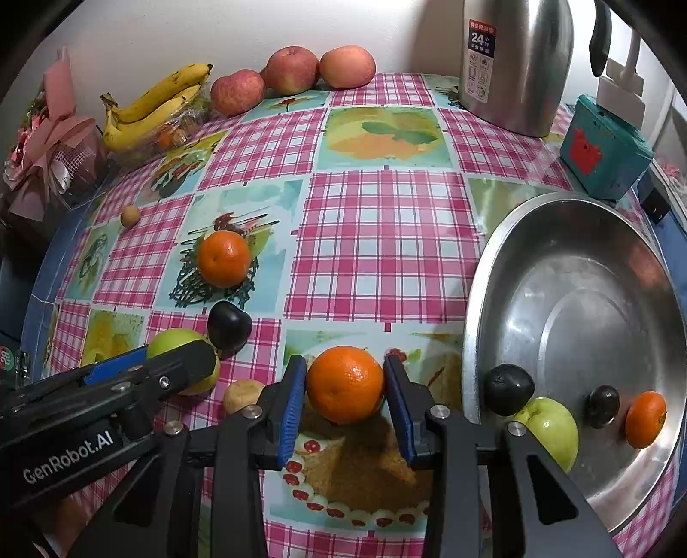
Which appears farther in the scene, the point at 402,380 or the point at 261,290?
the point at 261,290

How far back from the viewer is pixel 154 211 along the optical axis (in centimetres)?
23.0

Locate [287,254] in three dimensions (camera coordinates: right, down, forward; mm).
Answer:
(-37, -27, 173)

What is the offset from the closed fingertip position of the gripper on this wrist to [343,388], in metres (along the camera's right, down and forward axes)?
(-0.001, 0.002, -0.027)

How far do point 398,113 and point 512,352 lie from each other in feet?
0.817

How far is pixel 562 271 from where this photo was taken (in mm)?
136

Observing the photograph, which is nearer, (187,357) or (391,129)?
(187,357)

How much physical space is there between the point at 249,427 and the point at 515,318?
0.147 meters

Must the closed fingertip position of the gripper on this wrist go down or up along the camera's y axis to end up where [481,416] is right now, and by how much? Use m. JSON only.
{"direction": "down", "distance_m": 0.018}

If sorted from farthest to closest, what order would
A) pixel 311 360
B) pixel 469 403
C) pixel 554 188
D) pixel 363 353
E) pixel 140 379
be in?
pixel 554 188 > pixel 311 360 > pixel 363 353 > pixel 469 403 > pixel 140 379

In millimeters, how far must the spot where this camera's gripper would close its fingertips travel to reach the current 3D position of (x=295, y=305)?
51

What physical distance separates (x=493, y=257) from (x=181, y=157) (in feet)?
1.184

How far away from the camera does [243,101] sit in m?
0.268

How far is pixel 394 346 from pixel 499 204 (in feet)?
0.441

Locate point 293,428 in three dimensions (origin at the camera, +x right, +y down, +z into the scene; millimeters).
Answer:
(-17, 47, 83)

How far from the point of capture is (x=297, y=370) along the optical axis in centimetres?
10.5

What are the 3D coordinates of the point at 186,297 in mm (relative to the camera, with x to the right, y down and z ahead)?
(-118, 2, 175)

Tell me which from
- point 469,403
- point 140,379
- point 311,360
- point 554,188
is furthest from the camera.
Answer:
point 554,188

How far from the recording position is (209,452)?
0.061 meters

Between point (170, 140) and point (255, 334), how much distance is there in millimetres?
338

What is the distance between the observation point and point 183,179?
0.781 feet

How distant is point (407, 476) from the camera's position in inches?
4.33

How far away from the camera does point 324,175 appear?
20.0cm

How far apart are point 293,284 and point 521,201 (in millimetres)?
186

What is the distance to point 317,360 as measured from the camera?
0.369 feet

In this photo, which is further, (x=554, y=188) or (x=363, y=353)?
(x=554, y=188)

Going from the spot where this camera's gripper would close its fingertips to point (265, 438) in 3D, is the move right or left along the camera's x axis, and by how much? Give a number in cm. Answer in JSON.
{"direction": "left", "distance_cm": 2.4}
